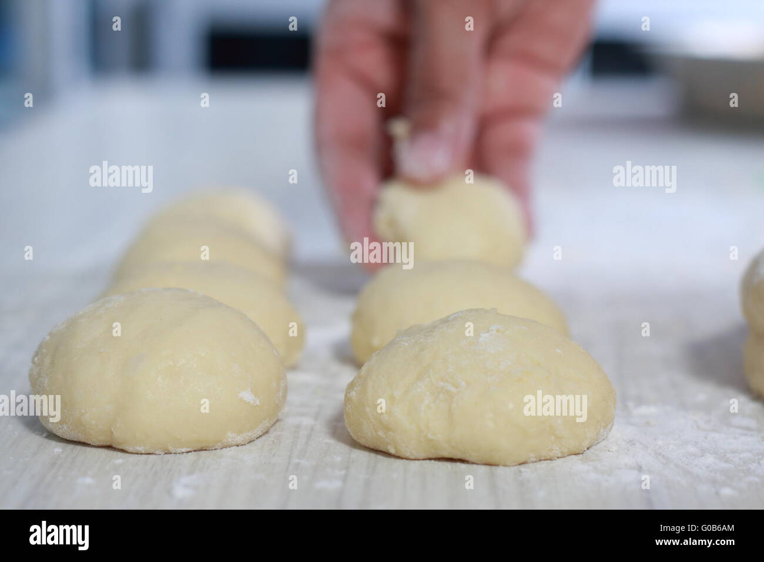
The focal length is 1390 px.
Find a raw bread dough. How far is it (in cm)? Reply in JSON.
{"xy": [478, 391], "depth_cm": 37.3}
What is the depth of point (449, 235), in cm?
51.1
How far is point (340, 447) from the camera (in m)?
0.386
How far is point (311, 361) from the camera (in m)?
0.461
